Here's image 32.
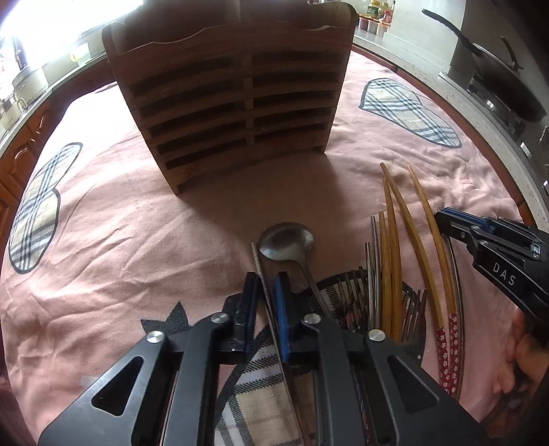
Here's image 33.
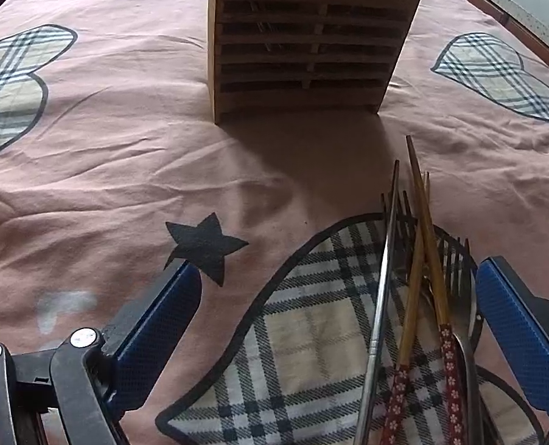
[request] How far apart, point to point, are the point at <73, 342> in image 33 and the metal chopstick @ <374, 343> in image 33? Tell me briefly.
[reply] Roughly 5.9 inches.
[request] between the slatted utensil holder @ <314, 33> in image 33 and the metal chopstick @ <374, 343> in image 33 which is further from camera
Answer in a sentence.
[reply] The slatted utensil holder is the farther one.
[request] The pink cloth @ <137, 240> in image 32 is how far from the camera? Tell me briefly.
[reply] About 5.3 inches from the camera.
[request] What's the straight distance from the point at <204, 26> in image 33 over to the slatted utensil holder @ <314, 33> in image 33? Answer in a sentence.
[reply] I get 7.1 inches.
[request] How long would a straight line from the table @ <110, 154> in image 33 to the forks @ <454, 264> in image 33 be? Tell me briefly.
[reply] 9.3 inches or so.
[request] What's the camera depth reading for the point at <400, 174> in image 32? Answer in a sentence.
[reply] I'd say 6.7 inches.
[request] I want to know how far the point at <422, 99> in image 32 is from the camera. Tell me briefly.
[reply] Estimated at 10.6 inches.
